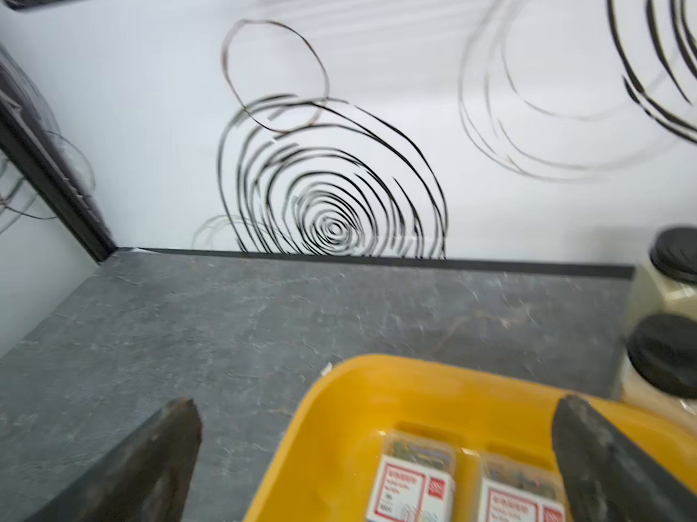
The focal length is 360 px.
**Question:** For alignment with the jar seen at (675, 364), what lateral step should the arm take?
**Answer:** 6.0 inches to the right

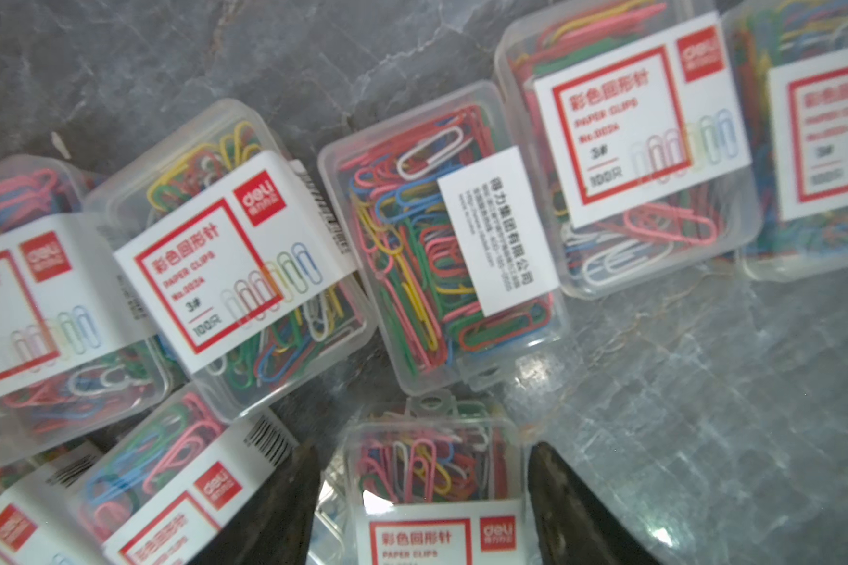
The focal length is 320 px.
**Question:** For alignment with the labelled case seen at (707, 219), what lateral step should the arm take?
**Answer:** 2.9 inches to the right

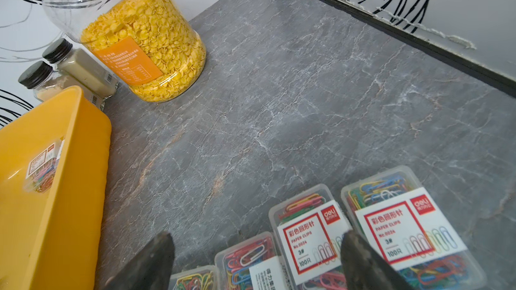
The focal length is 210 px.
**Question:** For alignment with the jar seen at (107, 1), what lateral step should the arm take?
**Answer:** 6.7 inches to the left

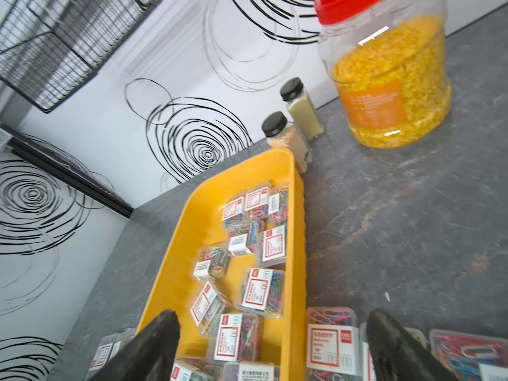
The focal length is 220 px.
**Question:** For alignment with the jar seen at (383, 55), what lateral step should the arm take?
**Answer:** 4.7 inches to the right

